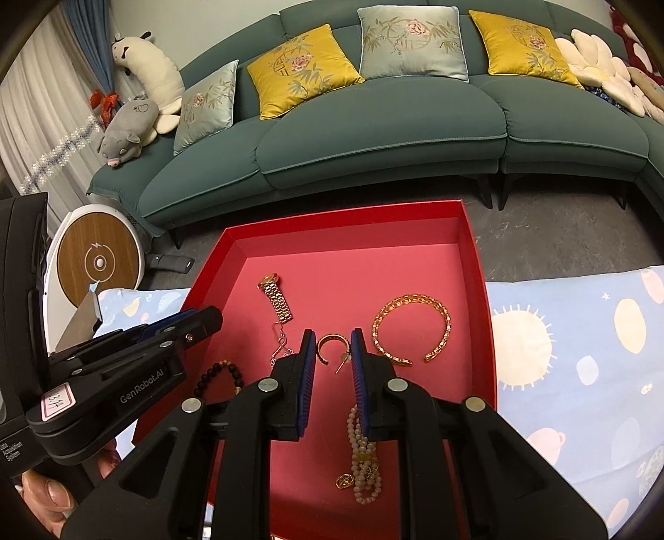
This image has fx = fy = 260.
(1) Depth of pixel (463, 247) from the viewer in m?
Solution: 0.186
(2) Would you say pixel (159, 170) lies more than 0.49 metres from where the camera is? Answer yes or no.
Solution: Yes
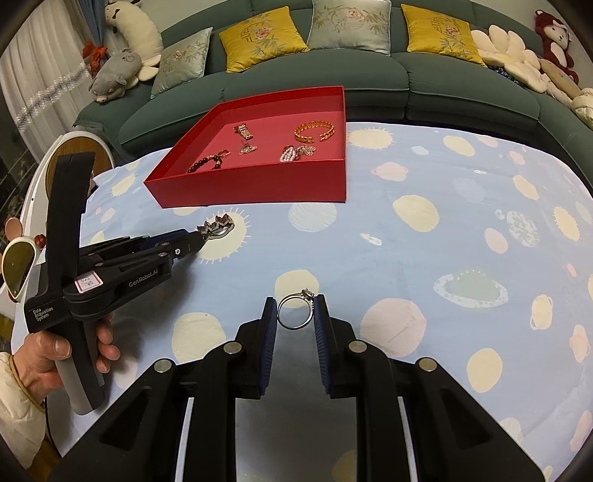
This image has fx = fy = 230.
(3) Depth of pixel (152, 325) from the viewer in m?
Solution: 0.176
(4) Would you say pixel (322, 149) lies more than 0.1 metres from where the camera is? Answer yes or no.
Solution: Yes
